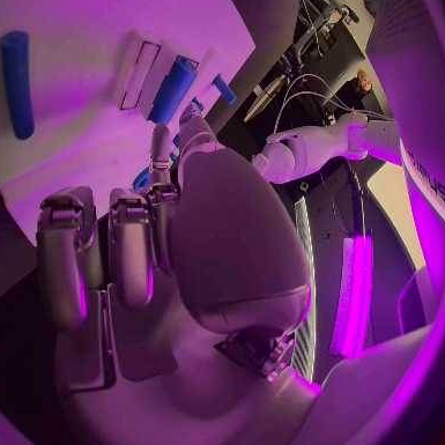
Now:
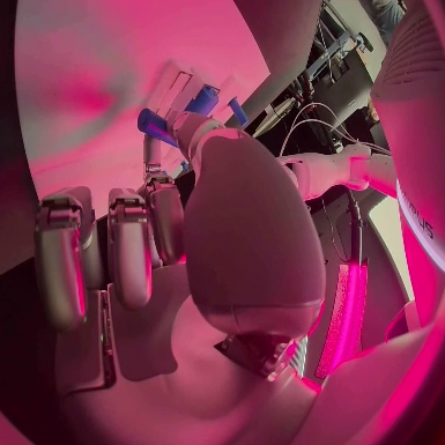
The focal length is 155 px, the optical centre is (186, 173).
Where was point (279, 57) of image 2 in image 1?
[263, 28]
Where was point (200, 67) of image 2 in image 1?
[172, 39]
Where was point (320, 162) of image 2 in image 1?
[316, 135]
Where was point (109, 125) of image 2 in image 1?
[74, 118]
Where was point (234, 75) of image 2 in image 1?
[214, 48]
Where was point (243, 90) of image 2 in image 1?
[228, 66]
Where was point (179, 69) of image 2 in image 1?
[143, 39]
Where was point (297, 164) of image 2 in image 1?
[292, 139]
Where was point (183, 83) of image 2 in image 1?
[151, 57]
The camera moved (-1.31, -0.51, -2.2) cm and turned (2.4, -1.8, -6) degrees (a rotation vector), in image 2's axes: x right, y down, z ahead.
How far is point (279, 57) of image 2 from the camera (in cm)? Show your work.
Same point in image 1: (263, 28)
Lens distortion: too large to triangulate
Depth by eye ≈ 25.8 cm
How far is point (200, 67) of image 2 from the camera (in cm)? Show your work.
Same point in image 1: (172, 39)
Lens distortion: too large to triangulate
Depth by eye ≈ 14.9 cm
